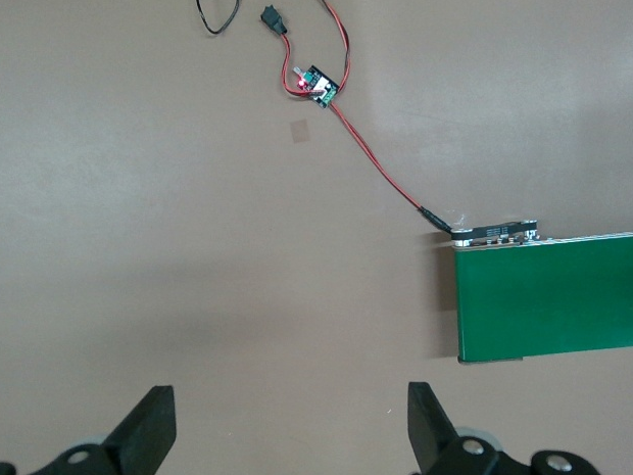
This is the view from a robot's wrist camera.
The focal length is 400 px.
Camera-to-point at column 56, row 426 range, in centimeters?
61.3

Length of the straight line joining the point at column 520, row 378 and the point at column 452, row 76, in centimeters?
45.4

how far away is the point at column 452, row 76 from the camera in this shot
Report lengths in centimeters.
53.9

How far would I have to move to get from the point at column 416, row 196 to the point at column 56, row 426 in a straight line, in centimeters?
65.5

